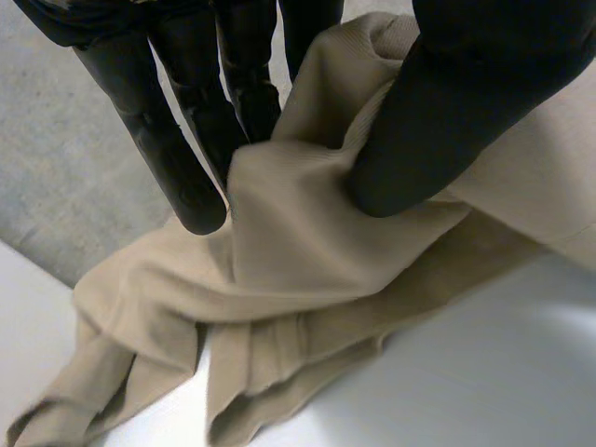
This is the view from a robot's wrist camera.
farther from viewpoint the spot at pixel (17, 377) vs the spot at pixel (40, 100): the spot at pixel (40, 100)
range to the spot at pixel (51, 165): 0.469 meters
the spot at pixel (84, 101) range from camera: 0.457 meters
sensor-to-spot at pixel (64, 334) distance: 0.434 meters
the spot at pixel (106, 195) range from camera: 0.499 meters
